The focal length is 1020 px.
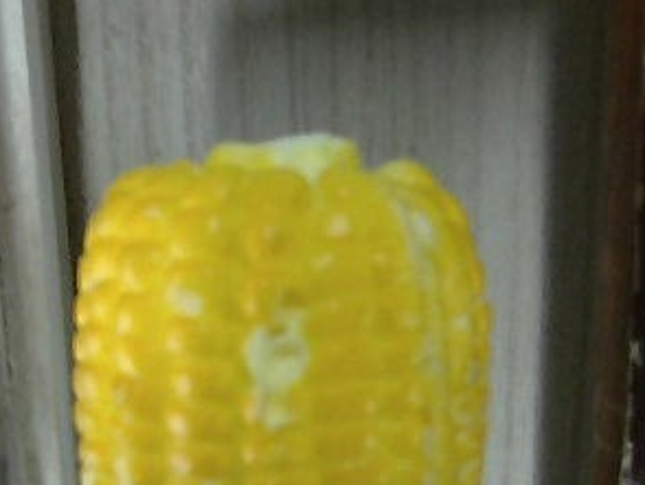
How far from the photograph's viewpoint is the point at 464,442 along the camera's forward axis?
4.66 inches

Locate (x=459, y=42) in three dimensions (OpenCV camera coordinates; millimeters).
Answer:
(31, -45, 240)

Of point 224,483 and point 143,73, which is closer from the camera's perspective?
point 224,483

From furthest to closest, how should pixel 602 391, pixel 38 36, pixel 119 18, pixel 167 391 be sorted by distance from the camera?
pixel 119 18
pixel 38 36
pixel 602 391
pixel 167 391

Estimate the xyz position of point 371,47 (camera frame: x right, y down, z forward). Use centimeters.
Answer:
(1.1, -4.4, 23.8)

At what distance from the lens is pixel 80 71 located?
230 mm

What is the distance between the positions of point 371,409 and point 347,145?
32 millimetres

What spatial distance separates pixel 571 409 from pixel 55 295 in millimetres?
131

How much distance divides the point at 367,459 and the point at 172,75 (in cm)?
14.3

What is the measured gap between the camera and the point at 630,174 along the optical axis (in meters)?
0.162

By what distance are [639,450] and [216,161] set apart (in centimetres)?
9.0

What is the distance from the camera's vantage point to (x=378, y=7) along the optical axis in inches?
9.30

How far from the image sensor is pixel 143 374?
108 millimetres

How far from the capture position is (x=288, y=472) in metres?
0.108

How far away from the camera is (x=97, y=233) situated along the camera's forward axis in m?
0.117

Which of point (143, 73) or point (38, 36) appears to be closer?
point (38, 36)

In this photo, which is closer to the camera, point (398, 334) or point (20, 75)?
point (398, 334)

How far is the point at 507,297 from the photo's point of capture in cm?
25.1

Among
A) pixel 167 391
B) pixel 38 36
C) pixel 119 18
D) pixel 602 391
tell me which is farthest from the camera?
pixel 119 18

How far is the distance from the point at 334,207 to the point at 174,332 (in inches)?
0.87

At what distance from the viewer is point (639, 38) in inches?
6.23

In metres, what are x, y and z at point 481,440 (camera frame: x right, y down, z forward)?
(0.019, 0.024, 0.123)
